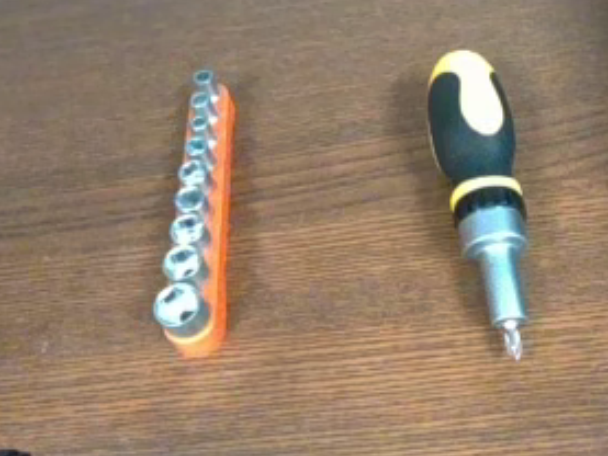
Prompt: 1cm of clearance, enough for the yellow-and-black screwdriver?
Response: No

Prompt: What's the distance from my viewpoint to the yellow-and-black screwdriver?
Response: 24.8cm

